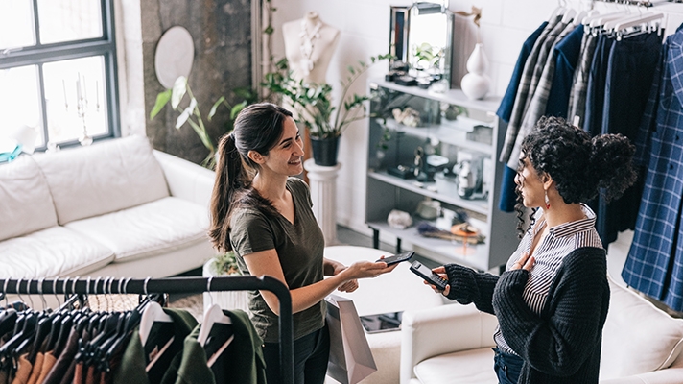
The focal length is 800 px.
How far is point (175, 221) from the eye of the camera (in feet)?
14.8

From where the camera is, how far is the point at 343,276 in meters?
2.21

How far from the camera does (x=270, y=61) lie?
5.60 metres

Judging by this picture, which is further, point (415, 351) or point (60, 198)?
point (60, 198)

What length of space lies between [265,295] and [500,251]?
2.43 meters

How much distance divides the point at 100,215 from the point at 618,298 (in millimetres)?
2949

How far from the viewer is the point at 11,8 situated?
14.9 ft

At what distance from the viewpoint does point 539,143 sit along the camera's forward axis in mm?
2034

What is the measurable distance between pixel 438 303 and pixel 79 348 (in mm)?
2289

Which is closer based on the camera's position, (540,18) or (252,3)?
(540,18)

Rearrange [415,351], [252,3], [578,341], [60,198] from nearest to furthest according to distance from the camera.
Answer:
[578,341], [415,351], [60,198], [252,3]

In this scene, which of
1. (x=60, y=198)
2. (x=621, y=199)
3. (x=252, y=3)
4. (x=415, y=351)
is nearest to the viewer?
(x=415, y=351)

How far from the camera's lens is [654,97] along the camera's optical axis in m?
3.50

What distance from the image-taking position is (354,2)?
16.4ft

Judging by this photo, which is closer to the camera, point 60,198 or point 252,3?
point 60,198

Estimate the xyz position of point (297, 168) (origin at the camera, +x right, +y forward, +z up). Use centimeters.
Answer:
(-12, 226, 7)

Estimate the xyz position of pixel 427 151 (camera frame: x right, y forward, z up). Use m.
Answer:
(0.49, 4.63, 0.23)

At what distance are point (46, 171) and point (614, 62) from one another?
9.88ft

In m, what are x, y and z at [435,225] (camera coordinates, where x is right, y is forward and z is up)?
(0.56, 4.75, -0.20)

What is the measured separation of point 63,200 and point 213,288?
3.24 m

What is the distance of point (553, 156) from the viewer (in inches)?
78.2

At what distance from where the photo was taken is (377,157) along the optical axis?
189 inches

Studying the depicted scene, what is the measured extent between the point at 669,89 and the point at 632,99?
155mm
